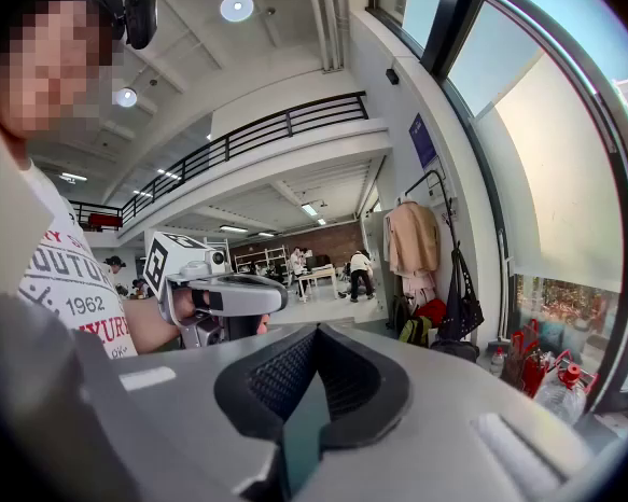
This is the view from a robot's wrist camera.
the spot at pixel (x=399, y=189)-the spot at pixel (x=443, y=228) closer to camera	the spot at pixel (x=443, y=228)
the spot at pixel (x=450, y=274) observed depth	127 cm
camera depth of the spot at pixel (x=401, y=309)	167 cm
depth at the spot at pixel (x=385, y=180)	265 cm
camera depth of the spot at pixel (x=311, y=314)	370 cm
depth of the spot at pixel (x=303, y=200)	447 cm
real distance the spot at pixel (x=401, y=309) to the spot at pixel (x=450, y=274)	68 cm
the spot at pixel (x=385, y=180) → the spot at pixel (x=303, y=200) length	242 cm
